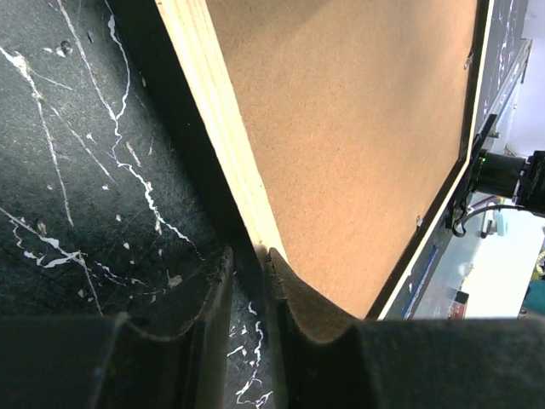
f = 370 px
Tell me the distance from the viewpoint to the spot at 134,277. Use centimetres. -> Estimated at 12.3cm.
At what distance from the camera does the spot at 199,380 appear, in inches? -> Roughly 2.7in.
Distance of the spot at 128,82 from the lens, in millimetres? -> It's about 101mm away.
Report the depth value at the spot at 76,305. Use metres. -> Looks like 0.107m.
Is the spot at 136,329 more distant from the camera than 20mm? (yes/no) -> yes
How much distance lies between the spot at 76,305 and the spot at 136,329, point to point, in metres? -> Estimated: 0.083m.
